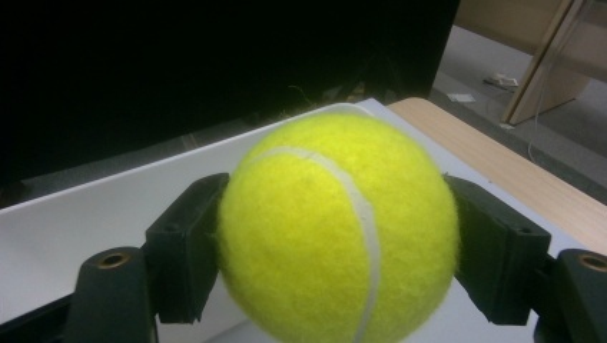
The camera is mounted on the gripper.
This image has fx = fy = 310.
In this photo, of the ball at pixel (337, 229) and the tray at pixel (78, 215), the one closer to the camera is the ball.
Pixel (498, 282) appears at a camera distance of seventy millimetres.
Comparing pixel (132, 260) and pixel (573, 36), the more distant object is pixel (573, 36).
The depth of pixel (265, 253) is seventy millimetres.
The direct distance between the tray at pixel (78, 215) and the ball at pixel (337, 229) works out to two hundred seven millimetres.
